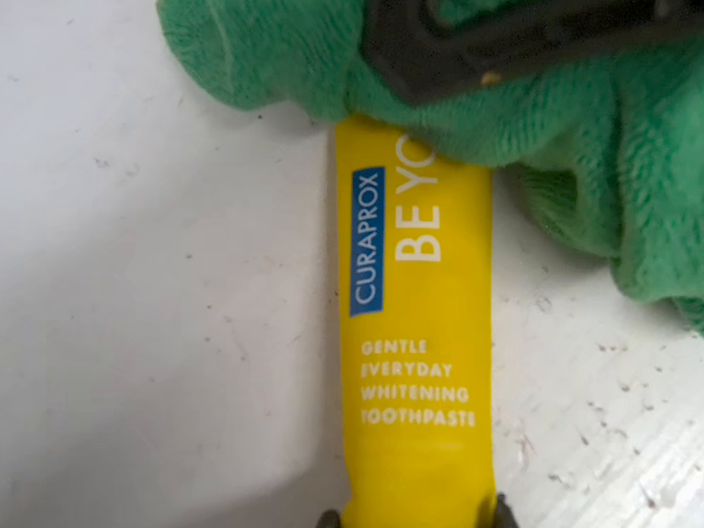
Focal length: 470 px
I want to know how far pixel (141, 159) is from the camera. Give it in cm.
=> 12.8 centimetres
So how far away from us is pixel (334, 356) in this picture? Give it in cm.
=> 11.2 centimetres
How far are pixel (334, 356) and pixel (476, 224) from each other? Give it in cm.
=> 4.4 centimetres
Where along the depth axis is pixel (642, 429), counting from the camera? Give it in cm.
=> 10.1 centimetres
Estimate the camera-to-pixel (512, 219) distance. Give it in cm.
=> 11.6 centimetres
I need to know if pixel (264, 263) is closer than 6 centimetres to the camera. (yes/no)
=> no
